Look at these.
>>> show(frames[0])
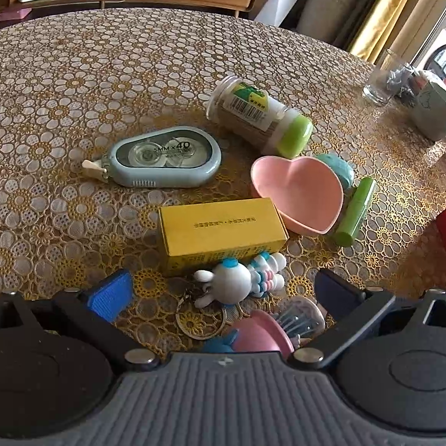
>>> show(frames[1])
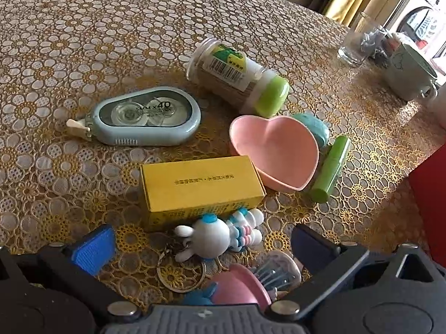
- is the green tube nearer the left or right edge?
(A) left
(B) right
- B
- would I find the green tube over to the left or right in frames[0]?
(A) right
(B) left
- A
